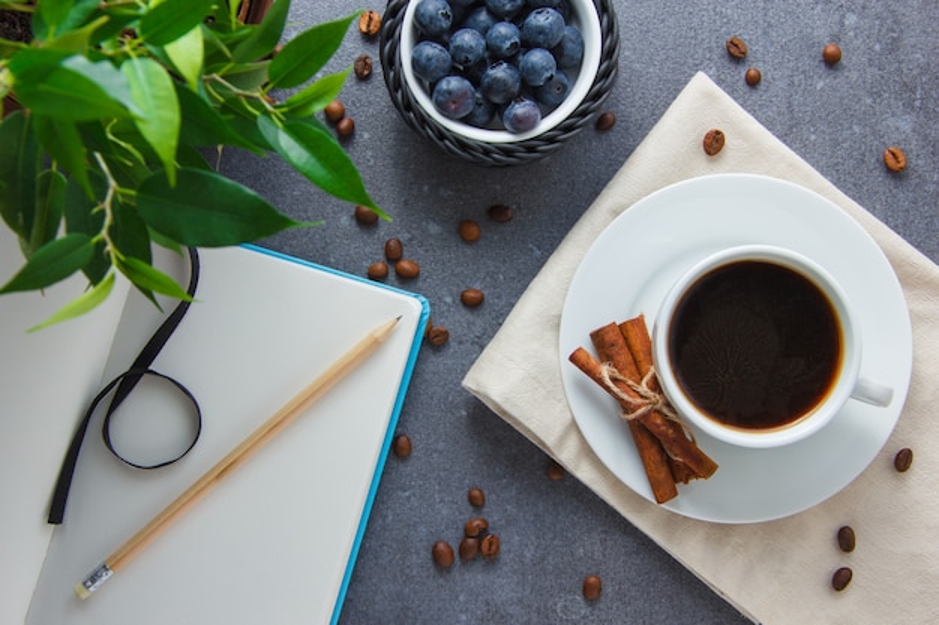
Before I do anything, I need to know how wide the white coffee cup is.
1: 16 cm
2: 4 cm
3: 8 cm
3
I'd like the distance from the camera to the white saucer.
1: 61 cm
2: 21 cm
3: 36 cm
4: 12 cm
1
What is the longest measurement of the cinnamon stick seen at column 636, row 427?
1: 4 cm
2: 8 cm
2
